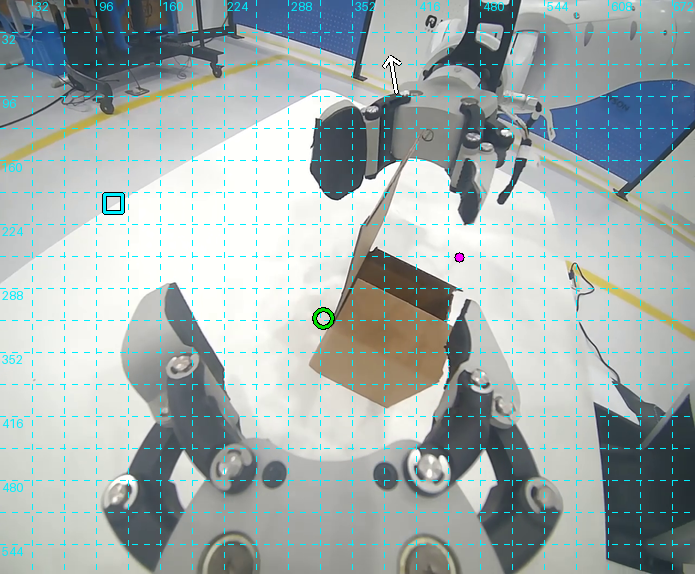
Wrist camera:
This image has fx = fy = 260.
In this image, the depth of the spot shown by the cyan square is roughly 107 cm.
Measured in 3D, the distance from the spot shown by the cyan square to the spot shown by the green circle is 130 cm.
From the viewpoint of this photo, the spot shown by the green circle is 26 cm away.
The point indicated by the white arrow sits 243 cm from the camera.
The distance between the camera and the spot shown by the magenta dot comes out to 37 cm.
